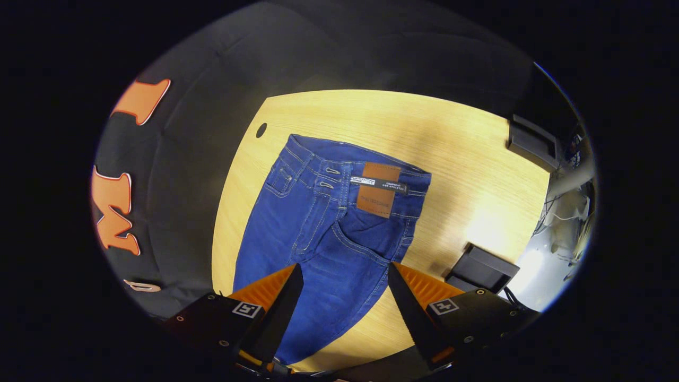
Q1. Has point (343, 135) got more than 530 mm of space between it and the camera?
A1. No

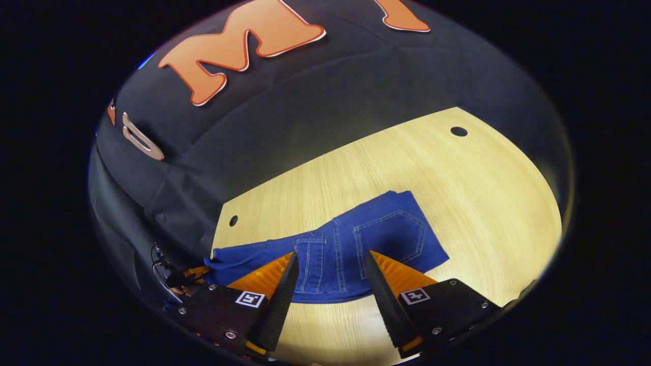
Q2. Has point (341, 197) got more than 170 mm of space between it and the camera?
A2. Yes

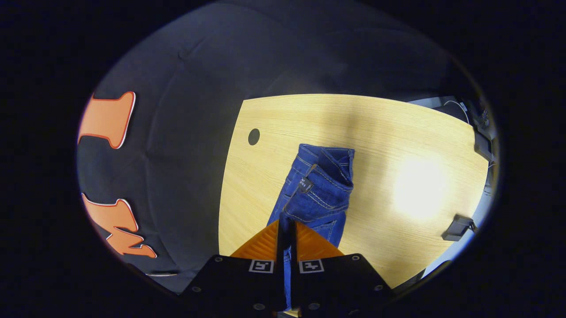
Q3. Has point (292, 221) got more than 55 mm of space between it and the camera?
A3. Yes

